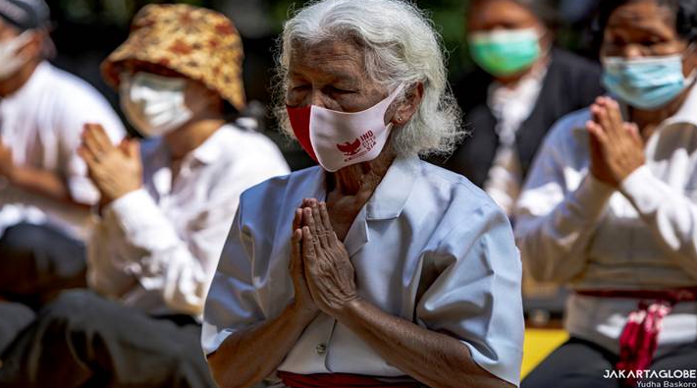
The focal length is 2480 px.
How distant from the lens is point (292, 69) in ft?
18.2

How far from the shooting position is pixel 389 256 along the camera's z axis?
18.2 ft

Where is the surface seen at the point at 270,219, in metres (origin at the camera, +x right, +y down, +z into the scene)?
(-0.19, 0.06, 5.94)

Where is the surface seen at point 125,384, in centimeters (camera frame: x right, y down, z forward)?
(-69, 59, 766)

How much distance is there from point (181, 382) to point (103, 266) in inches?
36.7

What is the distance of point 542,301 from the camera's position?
37.5 ft

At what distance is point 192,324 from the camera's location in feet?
26.7

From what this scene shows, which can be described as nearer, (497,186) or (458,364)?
(458,364)

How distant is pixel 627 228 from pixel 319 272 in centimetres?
218

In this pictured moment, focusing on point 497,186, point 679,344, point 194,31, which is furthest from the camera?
point 497,186

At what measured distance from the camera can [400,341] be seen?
17.4 ft

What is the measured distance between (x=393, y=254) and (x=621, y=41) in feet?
7.04

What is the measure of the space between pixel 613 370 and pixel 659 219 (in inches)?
20.1

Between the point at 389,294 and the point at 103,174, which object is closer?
the point at 389,294

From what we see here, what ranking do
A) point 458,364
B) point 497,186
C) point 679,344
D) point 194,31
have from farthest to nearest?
point 497,186
point 194,31
point 679,344
point 458,364

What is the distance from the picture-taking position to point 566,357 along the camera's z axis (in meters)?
7.35

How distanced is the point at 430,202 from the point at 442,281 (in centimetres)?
26

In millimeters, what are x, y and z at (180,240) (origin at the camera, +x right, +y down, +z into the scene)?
(-552, 151, 8148)

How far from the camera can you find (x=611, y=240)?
7.41 metres

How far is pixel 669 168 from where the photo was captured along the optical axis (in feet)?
24.3

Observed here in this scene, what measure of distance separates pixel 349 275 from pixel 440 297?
206 millimetres

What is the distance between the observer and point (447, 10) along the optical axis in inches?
704

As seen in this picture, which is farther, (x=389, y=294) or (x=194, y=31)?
(x=194, y=31)
